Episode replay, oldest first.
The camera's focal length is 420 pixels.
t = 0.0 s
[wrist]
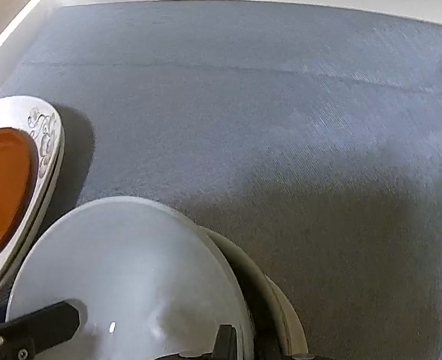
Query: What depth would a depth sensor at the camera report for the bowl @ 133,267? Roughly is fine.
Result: It's about 169mm away.
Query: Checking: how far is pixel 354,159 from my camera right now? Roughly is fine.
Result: 266mm.
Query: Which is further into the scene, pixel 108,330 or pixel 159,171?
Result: Pixel 159,171, it's more distant.
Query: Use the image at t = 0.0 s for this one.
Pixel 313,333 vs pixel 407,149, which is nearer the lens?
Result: The closer one is pixel 313,333.
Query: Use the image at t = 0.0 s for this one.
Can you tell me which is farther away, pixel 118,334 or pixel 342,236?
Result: It's pixel 342,236.
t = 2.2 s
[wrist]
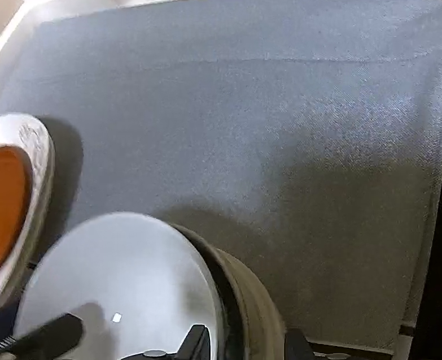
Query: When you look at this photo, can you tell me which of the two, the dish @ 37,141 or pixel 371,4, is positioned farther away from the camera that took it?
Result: I think the dish @ 37,141.
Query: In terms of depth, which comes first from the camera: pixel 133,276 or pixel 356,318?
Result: Pixel 133,276, I think.
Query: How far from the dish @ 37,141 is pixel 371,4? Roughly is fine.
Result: Around 313mm, point to point.
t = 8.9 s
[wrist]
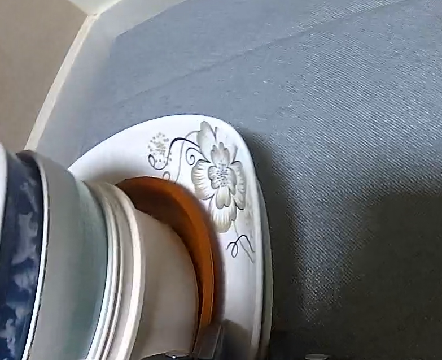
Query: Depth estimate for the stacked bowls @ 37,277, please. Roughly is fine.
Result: The stacked bowls @ 37,277 sits about 112mm away.
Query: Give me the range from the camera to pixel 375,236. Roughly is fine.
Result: 174mm from the camera.
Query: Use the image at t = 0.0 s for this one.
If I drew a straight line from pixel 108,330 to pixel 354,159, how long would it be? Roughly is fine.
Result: Close to 183mm.
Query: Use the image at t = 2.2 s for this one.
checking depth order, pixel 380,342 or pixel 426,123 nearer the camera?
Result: Pixel 380,342 is in front.
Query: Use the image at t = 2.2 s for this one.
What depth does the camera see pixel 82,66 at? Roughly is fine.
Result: The depth is 441mm.
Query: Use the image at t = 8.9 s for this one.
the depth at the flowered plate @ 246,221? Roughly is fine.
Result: The depth is 152mm.
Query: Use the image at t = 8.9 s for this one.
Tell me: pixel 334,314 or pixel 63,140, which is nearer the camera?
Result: It's pixel 334,314.
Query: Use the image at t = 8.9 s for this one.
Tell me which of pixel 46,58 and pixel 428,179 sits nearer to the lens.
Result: Pixel 428,179 is closer.
